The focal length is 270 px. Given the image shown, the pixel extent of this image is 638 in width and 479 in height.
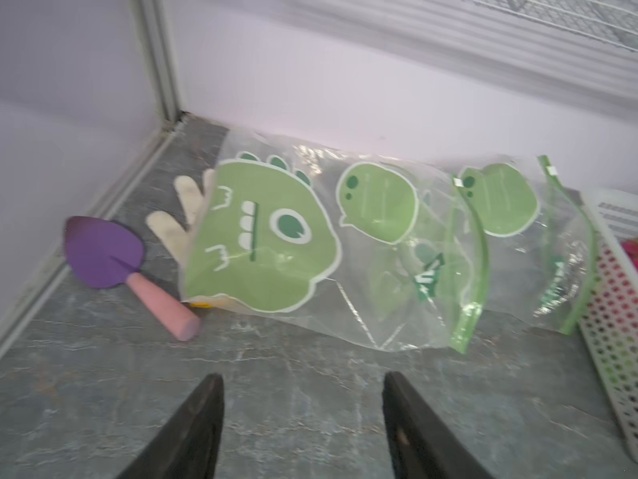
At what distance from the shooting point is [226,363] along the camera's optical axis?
28.1 cm

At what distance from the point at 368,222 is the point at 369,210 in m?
0.015

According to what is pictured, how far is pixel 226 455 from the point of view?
24.1 centimetres

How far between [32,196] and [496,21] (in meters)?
0.610

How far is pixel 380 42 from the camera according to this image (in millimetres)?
397

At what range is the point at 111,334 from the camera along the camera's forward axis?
0.878ft

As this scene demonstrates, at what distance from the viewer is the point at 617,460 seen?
32.5 cm

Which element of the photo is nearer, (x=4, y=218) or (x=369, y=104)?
(x=4, y=218)

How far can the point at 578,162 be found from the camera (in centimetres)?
49.1

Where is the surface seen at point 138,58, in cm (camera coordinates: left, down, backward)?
(29.1, -27.3, -40.8)

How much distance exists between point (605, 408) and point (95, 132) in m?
0.741

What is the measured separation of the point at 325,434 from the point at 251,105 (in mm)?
492

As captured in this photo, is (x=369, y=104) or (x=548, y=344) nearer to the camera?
(x=548, y=344)

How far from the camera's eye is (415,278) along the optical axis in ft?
0.923

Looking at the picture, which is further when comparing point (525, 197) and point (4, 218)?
point (525, 197)

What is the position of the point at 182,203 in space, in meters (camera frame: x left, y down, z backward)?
(0.199, -0.048, -0.374)

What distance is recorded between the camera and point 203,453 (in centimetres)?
7.1
